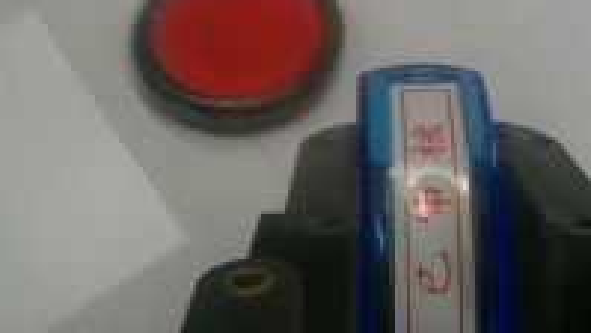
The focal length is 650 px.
[request] depth from camera for the blue stamp at x=438, y=233
[reply] 8.4cm
[request] what depth is point x=473, y=132 at
[reply] 8.8cm
[request] depth from camera for point x=541, y=173
[reply] 8.3cm
